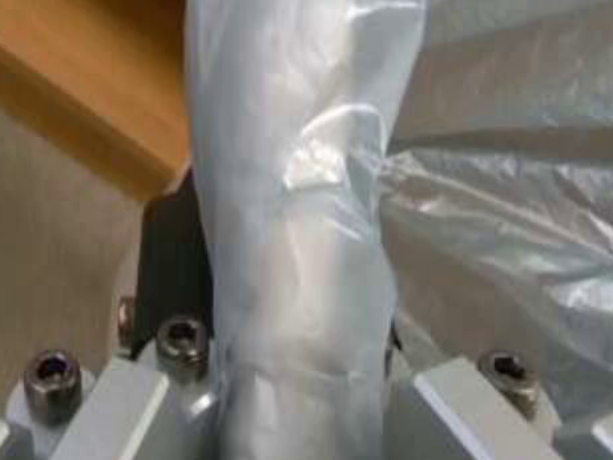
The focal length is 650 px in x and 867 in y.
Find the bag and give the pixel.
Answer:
(295,222)

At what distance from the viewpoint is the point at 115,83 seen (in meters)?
0.50

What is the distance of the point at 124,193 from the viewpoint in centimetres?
54.3

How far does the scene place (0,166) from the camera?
1.554 ft

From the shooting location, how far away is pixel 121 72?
0.51m

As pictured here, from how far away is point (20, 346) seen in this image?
1.458 feet

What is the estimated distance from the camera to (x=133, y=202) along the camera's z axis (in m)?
0.55

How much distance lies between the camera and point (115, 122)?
0.49 m
